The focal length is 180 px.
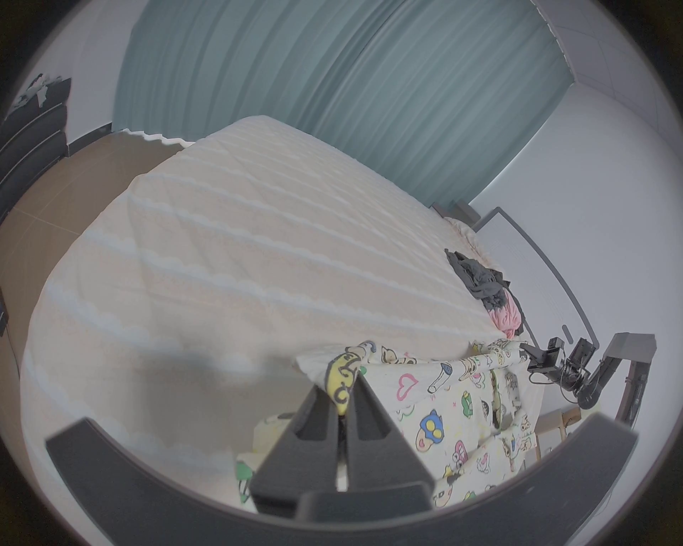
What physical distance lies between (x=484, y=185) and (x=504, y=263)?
86.0cm

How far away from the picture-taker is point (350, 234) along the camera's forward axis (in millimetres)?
358

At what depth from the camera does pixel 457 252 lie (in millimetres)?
727

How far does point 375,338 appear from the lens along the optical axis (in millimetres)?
216

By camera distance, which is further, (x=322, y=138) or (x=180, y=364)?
(x=322, y=138)

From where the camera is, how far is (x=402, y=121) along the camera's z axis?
1045mm

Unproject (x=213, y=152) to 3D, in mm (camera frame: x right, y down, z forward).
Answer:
(-268, -255, 298)

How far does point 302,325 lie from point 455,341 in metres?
0.311

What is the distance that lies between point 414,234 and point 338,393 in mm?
605

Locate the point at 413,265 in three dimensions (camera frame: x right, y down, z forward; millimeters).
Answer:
(176, -19, 429)

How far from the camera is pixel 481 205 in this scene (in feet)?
5.235

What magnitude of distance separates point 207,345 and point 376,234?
384mm

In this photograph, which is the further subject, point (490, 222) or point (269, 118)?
point (490, 222)

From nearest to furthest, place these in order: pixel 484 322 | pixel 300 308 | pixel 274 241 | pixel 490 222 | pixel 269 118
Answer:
pixel 300 308 < pixel 274 241 < pixel 484 322 < pixel 269 118 < pixel 490 222

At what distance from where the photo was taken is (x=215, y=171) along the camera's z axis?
26.4 cm

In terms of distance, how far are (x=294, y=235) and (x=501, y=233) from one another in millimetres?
1938

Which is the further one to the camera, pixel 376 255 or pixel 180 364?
pixel 376 255

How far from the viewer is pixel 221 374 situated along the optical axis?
0.118m

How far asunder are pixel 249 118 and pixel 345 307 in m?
0.878

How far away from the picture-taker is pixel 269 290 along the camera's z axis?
189 mm

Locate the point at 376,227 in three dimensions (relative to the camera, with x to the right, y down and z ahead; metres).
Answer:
(0.088, -0.113, 0.448)

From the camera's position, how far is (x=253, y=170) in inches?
12.90

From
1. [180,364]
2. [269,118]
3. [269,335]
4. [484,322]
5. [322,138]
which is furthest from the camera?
[322,138]
